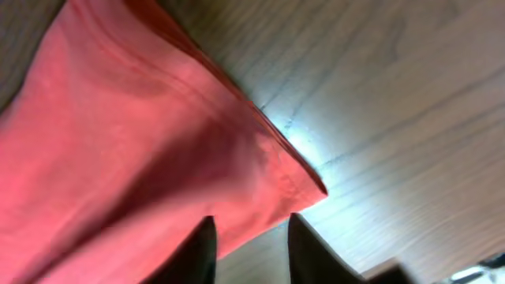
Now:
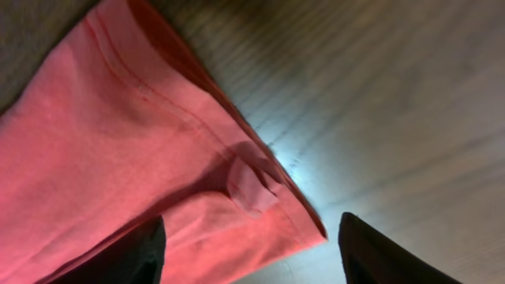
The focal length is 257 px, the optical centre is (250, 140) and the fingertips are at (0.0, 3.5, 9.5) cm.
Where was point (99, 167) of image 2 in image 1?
[103, 140]
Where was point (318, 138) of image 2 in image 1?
[310, 97]
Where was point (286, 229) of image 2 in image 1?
[287, 189]
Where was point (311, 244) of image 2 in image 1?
[312, 201]
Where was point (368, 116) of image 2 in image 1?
[358, 70]
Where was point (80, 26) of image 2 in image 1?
[67, 6]
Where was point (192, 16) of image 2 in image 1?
out of view
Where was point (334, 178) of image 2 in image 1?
[330, 136]
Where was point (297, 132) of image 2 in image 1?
[288, 92]
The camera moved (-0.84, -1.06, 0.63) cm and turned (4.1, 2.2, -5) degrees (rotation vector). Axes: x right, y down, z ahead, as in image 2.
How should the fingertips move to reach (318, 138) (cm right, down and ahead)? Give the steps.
Same point in image 1: (310, 97)
Lens distortion: small
Without the rotation = (310, 97) rotated by (-4.1, -2.2, 5) degrees = (302, 121)
Parallax in y = 121 − 138 = -17 px
Pixels from centre = 121 − 140 = -19 px
Depth = (focal length × move down − pixels from centre × move ahead) ÷ parallax = (257 × (-1.06) − (-19) × 0.63) ÷ (-17) = (-272.42 − (-11.97)) ÷ (-17) = -260.45 ÷ (-17) = 15.3 cm
Right of the camera = (x − centre x) × depth ÷ focal length = (318 − 250) × 15.3 ÷ 257 = 4.0 cm
Down from the camera = (y − centre y) × depth ÷ focal length = (138 − 140) × 15.3 ÷ 257 = -0.1 cm
Offset = (right, down, depth) − fingertips = (4.0, -0.1, 15.3) − (0.0, 3.5, 9.5) = (4.0, -3.6, 5.8) cm
Would the fingertips close on that exact spot? no
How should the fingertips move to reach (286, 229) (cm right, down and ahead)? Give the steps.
Same point in image 1: (287, 189)
Lens distortion: small
Without the rotation = (287, 189) rotated by (-4.1, -2.2, 5) degrees = (272, 211)
Parallax in y = 211 − 229 = -18 px
Pixels from centre = 211 − 140 = 71 px
Depth = (focal length × move down − pixels from centre × move ahead) ÷ parallax = (257 × (-1.06) − 71 × 0.63) ÷ (-18) = (-272.42 − 44.73) ÷ (-18) = -317.15 ÷ (-18) = 17.6 cm
Right of the camera = (x − centre x) × depth ÷ focal length = (286 − 250) × 17.6 ÷ 257 = 2.5 cm
Down from the camera = (y − centre y) × depth ÷ focal length = (229 − 140) × 17.6 ÷ 257 = 6.1 cm
Offset = (right, down, depth) − fingertips = (2.5, 6.1, 17.6) − (0.0, 3.5, 9.5) = (2.5, 2.6, 8.1) cm
Would the fingertips close on that exact spot? no
